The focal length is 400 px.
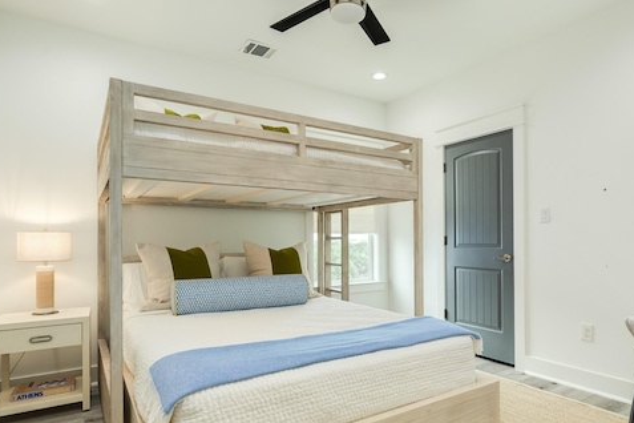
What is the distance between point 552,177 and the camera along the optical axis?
2907 mm

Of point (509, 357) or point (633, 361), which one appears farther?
point (509, 357)

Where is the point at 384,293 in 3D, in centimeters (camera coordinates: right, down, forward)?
(78, 94, 443)

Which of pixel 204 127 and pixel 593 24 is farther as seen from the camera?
pixel 593 24

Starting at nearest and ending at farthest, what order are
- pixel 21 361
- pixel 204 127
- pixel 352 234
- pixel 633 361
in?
pixel 204 127 → pixel 633 361 → pixel 21 361 → pixel 352 234

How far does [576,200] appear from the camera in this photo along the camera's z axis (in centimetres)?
275

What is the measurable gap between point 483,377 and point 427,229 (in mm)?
2119

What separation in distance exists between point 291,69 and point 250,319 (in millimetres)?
2412

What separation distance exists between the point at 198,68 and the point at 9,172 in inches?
62.4

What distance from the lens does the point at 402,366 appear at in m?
1.63

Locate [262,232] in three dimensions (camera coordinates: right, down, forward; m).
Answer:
(-0.50, 0.20, 3.73)

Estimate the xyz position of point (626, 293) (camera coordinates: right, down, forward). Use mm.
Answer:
(2033, 535, 2439)

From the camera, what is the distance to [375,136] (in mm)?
2434

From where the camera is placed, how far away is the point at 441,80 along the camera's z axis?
389cm

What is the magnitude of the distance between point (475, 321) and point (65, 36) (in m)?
3.94

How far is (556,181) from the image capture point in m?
2.88

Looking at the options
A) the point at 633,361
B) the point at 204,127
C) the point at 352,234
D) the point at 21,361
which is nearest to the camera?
the point at 204,127

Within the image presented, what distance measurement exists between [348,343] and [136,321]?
52.6 inches

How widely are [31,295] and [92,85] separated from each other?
1.57 m

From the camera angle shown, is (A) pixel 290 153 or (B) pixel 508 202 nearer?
(A) pixel 290 153

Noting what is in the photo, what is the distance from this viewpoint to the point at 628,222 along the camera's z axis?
2.46 m

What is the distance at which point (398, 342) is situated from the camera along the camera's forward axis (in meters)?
1.70

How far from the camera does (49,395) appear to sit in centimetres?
247
